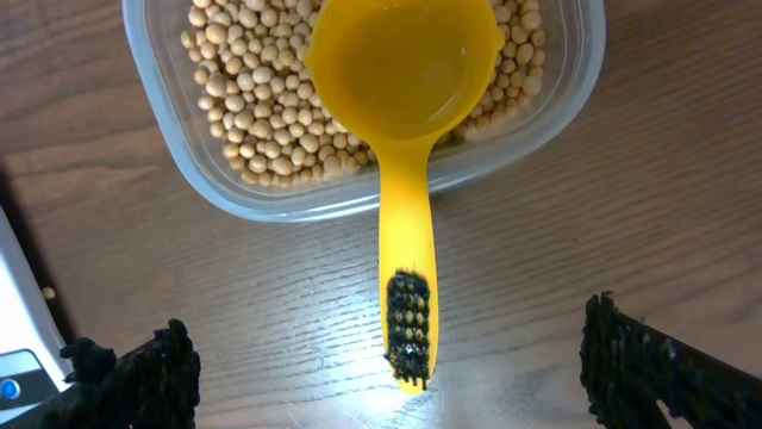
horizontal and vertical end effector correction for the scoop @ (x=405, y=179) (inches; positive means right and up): [0, 1]
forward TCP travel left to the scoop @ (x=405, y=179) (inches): 2
